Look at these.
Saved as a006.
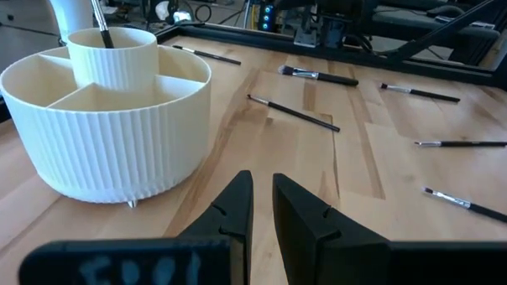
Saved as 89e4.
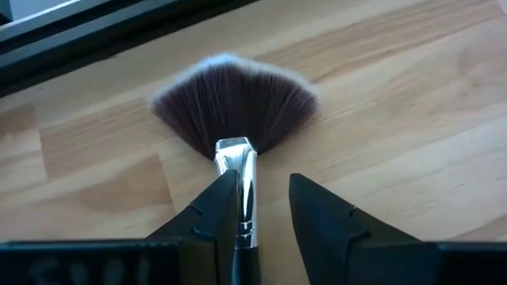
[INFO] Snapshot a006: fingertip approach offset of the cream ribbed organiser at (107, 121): 5.8 cm
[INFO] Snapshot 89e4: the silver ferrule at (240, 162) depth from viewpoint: 10.4 cm
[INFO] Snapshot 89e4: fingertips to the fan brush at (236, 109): left by 1.2 cm; up by 2.8 cm; forward by 0.9 cm
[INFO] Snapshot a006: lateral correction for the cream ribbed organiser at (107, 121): left
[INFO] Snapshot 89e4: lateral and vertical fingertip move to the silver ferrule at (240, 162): left by 1.0 cm; up by 1.0 cm
